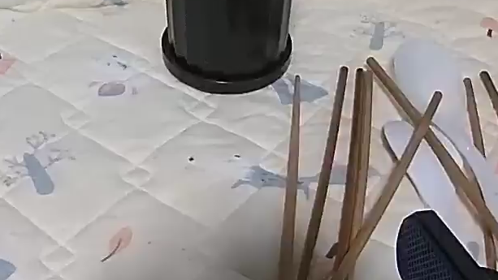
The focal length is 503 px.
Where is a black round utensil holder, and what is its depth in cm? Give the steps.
Position in the image: (228, 3)
Opposite edges: (165, 3), (291, 7)
Size in the image = sqrt((291 - 165)^2 + (7 - 3)^2) = 126 px
True size ≈ 9.7 cm
Distance = focal length * true size / size in the image = 503 * 9.7 / 126 = 38.7 cm
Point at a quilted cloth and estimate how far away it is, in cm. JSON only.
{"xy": [58, 157], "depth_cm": 35.3}
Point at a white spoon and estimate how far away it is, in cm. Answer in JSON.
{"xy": [429, 72], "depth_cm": 41.3}
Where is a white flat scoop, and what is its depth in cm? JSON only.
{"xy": [431, 170], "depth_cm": 31.9}
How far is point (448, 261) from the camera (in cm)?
8.3
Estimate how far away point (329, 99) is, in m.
0.395
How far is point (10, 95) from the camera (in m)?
0.405
